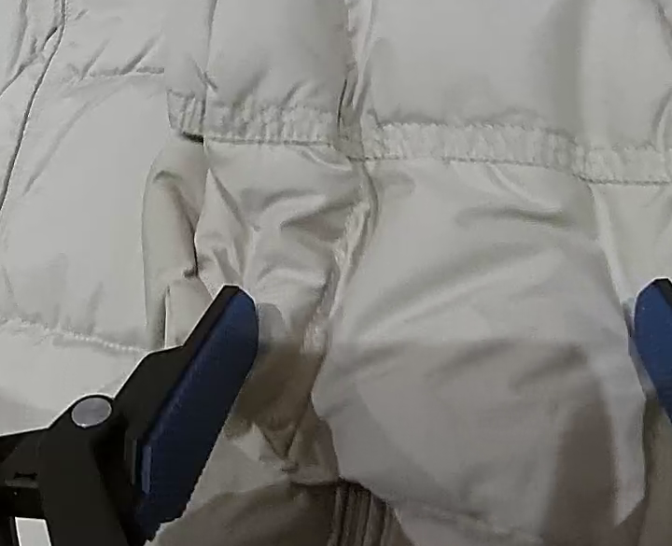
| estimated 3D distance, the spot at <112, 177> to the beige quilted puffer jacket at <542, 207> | 0.133 m |
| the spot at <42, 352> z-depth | 0.165 m |
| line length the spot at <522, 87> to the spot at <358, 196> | 0.046 m |
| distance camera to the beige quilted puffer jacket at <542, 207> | 0.116 m |
